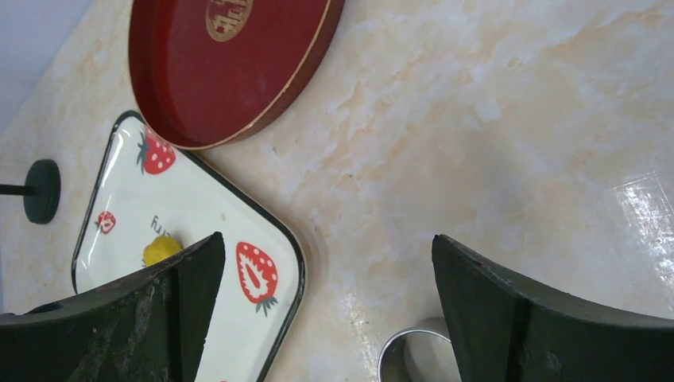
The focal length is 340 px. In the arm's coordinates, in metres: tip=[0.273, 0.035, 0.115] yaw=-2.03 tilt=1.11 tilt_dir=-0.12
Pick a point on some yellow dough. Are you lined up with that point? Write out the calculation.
Yellow dough: pixel (164, 247)
Spot straight below the gripper: (413, 241)
Error right in the image ≈ -0.253 m
Error up in the image ≈ -0.008 m
Image right, in the arm's axes = (cos(yaw), sin(yaw)) = (cos(-2.03), sin(-2.03)) = (-0.443, -0.896)
Image up, in the arm's axes = (-sin(yaw), cos(yaw)) = (0.896, -0.443)
Move = error right * image right + error up * image up = -0.253 * (-0.443, -0.896) + (-0.008) * (0.896, -0.443) = (0.105, 0.230) m
Goal = tip + move = (0.273, 0.035) + (0.105, 0.230) = (0.378, 0.265) m
Distance to move = sqrt(0.105^2 + 0.230^2) = 0.253 m
Lined up (within 0.02 m)? 0.253 >= 0.02, so no
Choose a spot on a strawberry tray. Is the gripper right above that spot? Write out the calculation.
Strawberry tray: pixel (162, 195)
Spot straight below the gripper: (413, 241)
Error right in the image ≈ -0.294 m
Error up in the image ≈ 0.050 m
Image right, in the arm's axes = (cos(yaw), sin(yaw)) = (cos(-2.03), sin(-2.03)) = (-0.443, -0.896)
Image up, in the arm's axes = (-sin(yaw), cos(yaw)) = (0.896, -0.443)
Move = error right * image right + error up * image up = -0.294 * (-0.443, -0.896) + 0.050 * (0.896, -0.443) = (0.175, 0.241) m
Goal = tip + move = (0.273, 0.035) + (0.175, 0.241) = (0.448, 0.276) m
Distance to move = sqrt(0.175^2 + 0.241^2) = 0.298 m
Lined up (within 0.02 m)? 0.298 >= 0.02, so no
